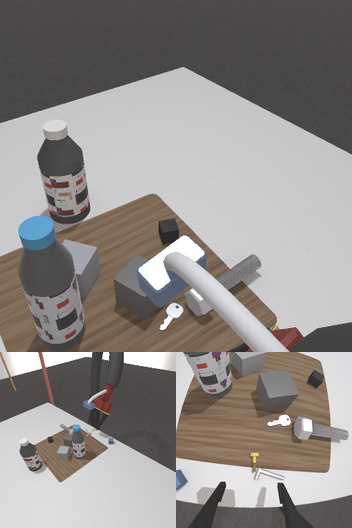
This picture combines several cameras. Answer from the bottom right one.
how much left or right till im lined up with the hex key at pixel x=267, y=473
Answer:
Right: 2.0 cm
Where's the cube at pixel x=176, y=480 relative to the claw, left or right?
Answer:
Left
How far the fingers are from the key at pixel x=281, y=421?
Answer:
About 10.8 cm
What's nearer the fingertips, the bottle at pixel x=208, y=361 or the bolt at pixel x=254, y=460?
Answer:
The bolt
